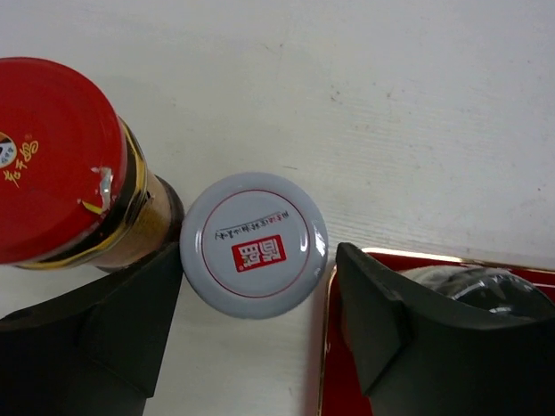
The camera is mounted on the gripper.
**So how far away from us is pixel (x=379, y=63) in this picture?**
27.7 cm

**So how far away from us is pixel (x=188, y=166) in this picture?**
24.3 cm

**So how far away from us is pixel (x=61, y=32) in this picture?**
25.6 cm

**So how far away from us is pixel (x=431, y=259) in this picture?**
23.9 cm

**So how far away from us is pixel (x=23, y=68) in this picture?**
10.5 cm

